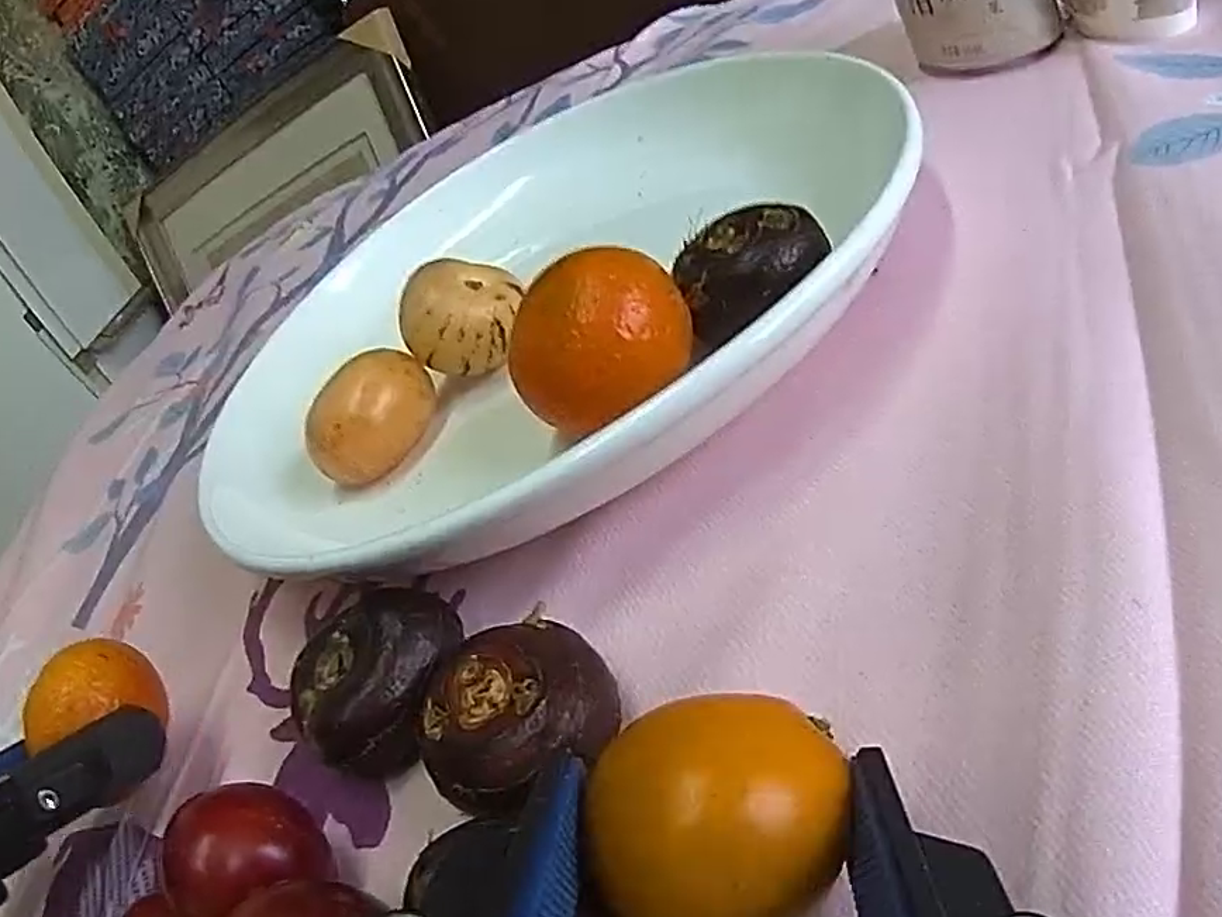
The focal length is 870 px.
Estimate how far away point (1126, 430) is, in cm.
15.6
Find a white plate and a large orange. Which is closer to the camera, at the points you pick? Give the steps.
White plate: pixel (645, 162), depth: about 32.3 cm
Large orange: pixel (599, 341), depth: about 18.8 cm
Compare the depths: 18.8 < 32.3
Answer: large orange
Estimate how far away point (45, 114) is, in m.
1.050
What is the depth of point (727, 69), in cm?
30.2
